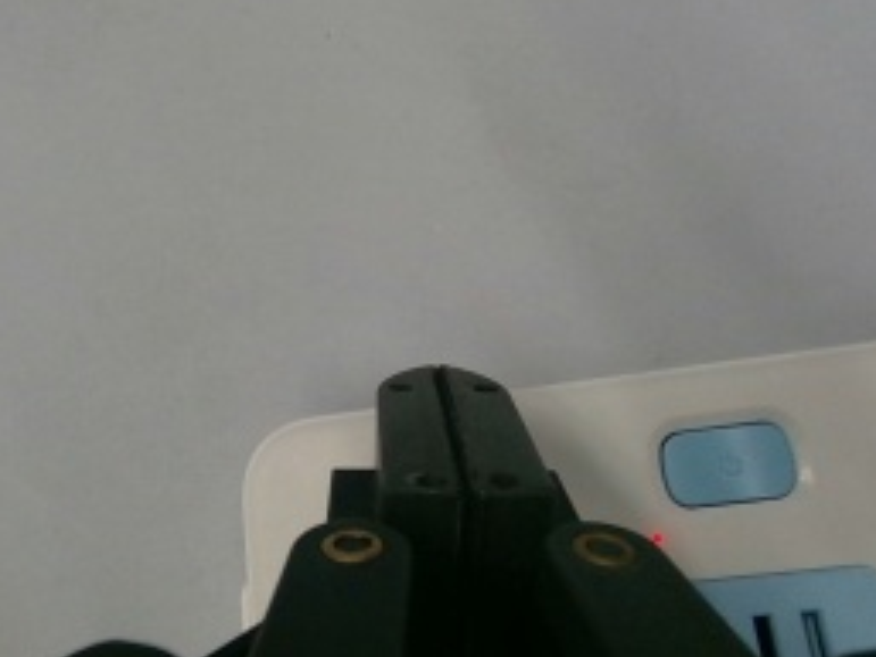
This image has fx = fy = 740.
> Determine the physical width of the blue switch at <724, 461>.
Approx. 1 centimetre
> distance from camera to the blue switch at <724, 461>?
Approx. 11 centimetres
